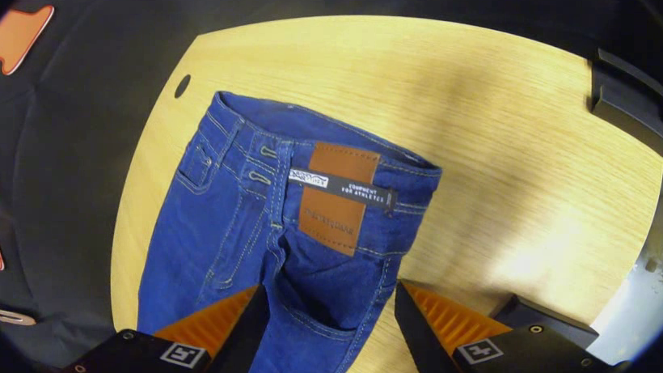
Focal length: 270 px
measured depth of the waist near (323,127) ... 8.4 inches
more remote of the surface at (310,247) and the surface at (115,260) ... the surface at (115,260)
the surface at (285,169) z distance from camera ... 6.6 inches
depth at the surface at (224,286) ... 8.4 inches
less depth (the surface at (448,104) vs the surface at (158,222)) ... the surface at (448,104)
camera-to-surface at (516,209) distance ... 5.1 inches
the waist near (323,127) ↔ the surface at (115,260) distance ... 28.0 inches
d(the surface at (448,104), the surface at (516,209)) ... 3.7 inches
